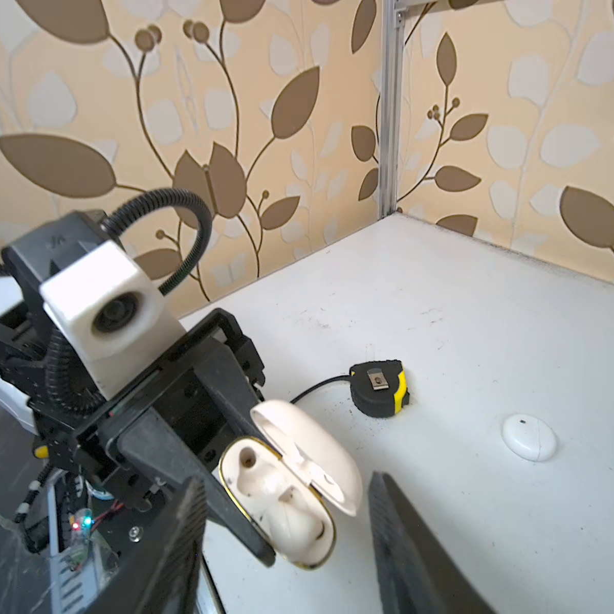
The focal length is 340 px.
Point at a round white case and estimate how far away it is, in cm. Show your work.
Position in the image: (529, 436)
Edge pixels: (520, 457), (537, 418)
Span in pixels = √((537 − 520)² + (457 − 418)²) = 43 px
Actual span ≈ 4.6 cm
Depth = focal length × actual span / span in pixels = 340 × 4.6 / 43 = 36.4 cm
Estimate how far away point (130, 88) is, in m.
0.53
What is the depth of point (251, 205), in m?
0.73
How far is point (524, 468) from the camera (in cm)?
36.5
